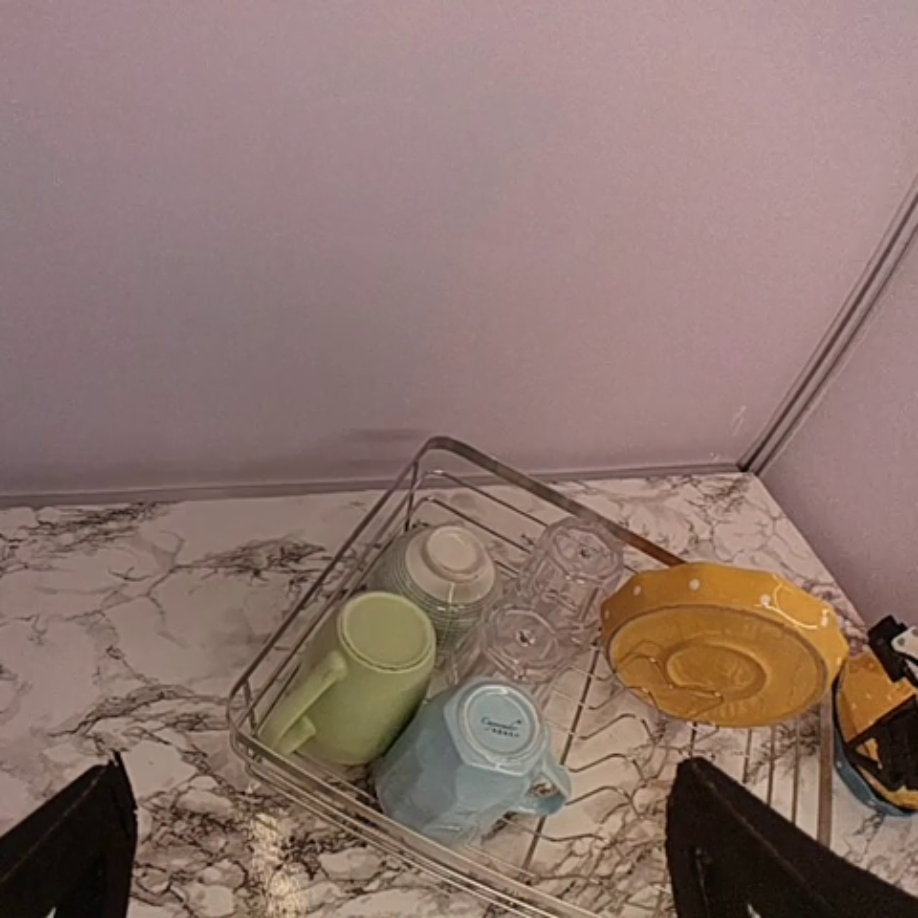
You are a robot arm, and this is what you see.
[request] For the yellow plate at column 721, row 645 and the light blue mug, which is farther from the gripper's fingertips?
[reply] The yellow plate.
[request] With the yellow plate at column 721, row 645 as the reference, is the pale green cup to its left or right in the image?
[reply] Left.
